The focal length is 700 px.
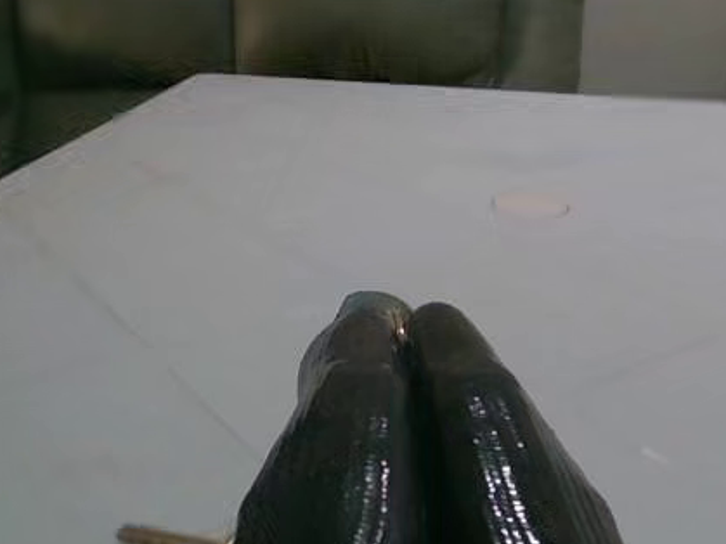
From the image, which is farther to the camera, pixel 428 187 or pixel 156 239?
pixel 428 187

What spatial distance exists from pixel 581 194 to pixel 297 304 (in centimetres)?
25.1

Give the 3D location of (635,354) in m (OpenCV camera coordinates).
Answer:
(0.119, 0.036, 0.313)

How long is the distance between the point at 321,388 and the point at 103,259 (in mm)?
354

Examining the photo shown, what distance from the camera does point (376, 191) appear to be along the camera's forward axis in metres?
0.506

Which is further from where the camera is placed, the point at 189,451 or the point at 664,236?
the point at 664,236

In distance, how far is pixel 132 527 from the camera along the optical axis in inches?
8.46

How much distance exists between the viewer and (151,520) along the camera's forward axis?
21.8 cm

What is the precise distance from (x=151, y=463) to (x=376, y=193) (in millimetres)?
299

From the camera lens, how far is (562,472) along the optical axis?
66mm

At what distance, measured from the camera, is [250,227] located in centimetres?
44.1

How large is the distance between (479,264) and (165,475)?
8.68 inches

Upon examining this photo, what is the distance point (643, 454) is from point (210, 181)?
1.209 ft

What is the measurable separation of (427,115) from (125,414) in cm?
62.2

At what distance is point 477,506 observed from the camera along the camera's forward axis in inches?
2.42

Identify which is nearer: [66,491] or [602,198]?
[66,491]

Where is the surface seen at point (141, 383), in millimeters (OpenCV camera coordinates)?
(-91, 46, 285)

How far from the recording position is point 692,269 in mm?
397

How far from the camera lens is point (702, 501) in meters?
0.230

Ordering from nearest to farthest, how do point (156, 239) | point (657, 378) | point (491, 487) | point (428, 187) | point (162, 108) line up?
point (491, 487)
point (657, 378)
point (156, 239)
point (428, 187)
point (162, 108)

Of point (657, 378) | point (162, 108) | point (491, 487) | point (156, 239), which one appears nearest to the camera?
point (491, 487)

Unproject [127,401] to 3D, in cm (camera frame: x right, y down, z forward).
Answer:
(-9.3, 5.1, 27.4)

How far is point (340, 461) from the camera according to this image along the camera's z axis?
6.2 centimetres
